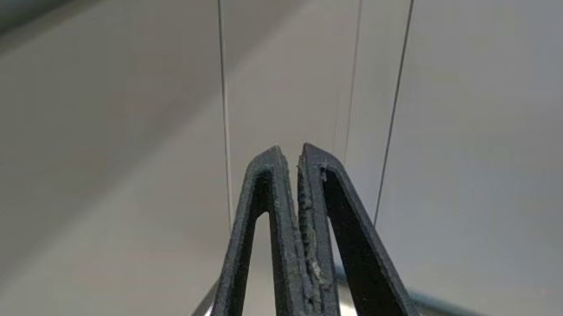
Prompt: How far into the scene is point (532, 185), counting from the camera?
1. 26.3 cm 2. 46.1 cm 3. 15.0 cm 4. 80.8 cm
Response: 4

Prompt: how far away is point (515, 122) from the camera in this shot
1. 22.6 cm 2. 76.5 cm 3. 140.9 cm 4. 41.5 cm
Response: 2

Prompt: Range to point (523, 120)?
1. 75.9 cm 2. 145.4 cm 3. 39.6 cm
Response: 1

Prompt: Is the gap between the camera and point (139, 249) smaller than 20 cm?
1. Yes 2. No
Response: 2

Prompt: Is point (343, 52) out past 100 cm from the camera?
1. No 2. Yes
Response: 1

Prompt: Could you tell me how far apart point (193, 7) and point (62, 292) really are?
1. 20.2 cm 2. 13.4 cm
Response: 1

